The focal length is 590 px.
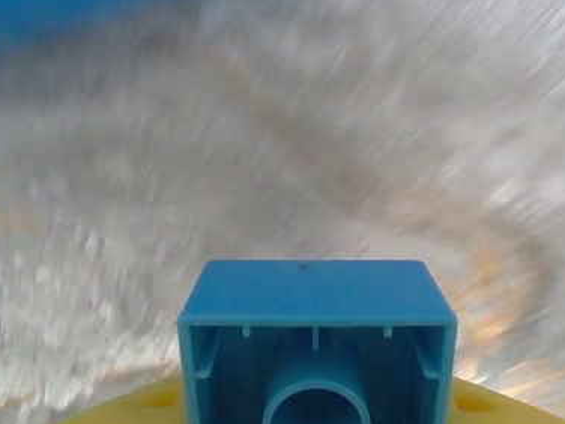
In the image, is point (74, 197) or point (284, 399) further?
point (74, 197)

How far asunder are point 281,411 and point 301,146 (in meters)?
0.092

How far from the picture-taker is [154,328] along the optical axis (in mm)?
161

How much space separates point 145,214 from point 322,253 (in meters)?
0.048

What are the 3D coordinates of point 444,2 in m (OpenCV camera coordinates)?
(0.042, -0.054, 0.148)

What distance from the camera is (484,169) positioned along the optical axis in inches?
6.04

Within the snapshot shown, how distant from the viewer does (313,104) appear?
0.153m

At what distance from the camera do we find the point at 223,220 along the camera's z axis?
157 mm

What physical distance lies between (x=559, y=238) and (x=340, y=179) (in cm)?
6.1

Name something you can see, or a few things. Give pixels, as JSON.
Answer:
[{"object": "light-blue brick", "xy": [316, 393]}]

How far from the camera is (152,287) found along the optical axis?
0.160 m

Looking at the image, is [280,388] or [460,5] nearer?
[280,388]

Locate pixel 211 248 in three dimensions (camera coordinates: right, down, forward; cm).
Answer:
(-1.9, 1.0, 15.8)

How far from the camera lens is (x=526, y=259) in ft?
0.512

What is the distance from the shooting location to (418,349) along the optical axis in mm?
72

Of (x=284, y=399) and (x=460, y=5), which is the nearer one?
(x=284, y=399)

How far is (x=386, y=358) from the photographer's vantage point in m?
0.076

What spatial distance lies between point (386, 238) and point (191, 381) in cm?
9.7
